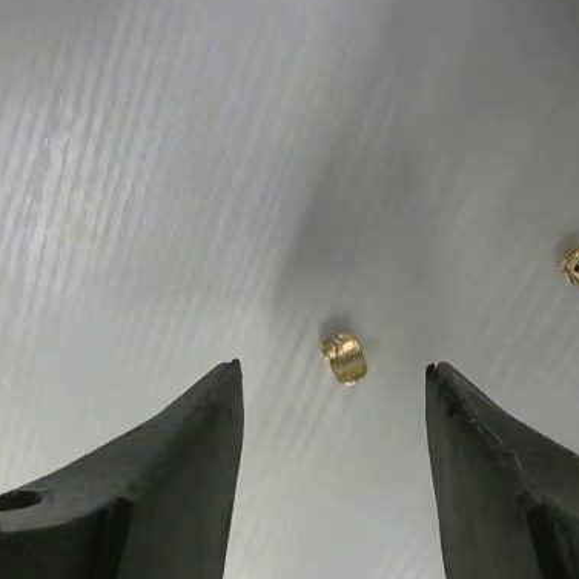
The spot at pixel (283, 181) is zero millimetres above the work surface.
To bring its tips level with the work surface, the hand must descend twenty-nine millimetres.
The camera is one hundred sixty millimetres above the work surface.
